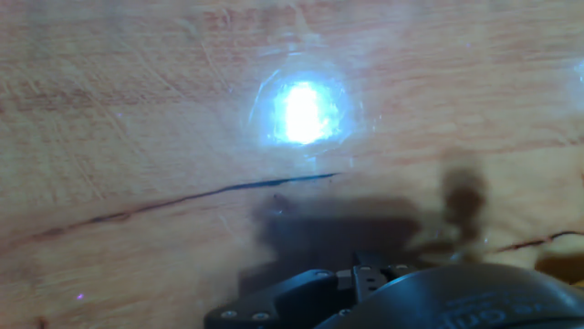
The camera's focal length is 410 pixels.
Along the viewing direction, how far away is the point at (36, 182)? Somewhere near 9.6 in.
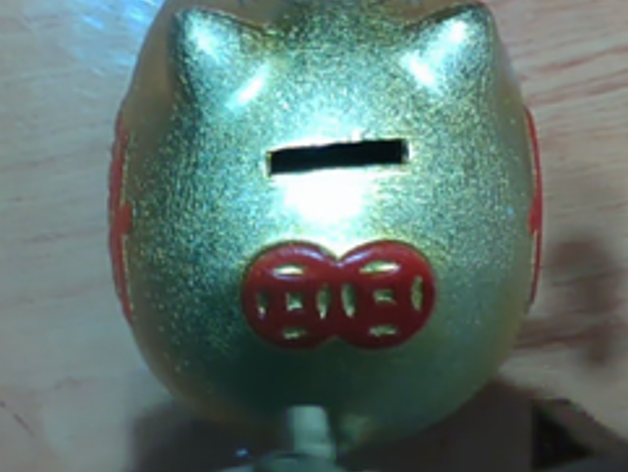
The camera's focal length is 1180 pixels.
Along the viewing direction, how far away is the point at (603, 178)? Somewhere near 17.1 in.
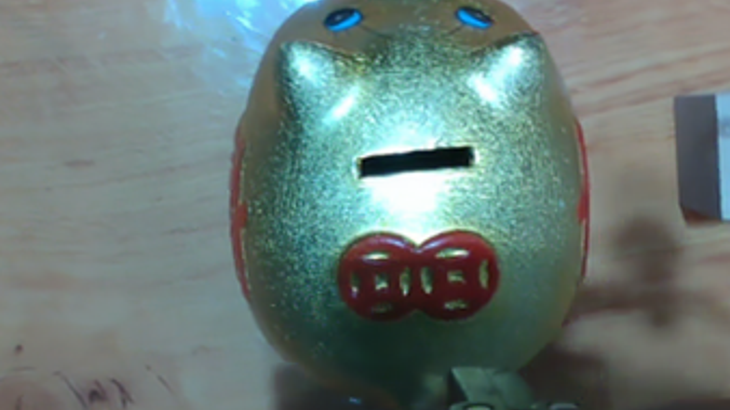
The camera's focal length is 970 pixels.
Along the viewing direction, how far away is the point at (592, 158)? Somewhere near 16.8 in.
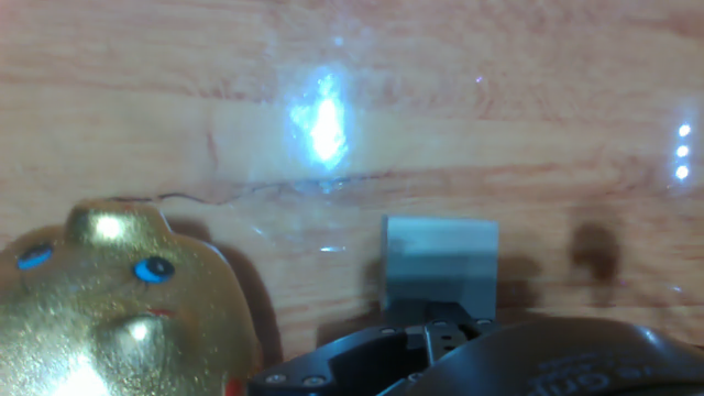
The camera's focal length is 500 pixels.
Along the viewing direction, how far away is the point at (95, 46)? Somewhere near 10.5 in.
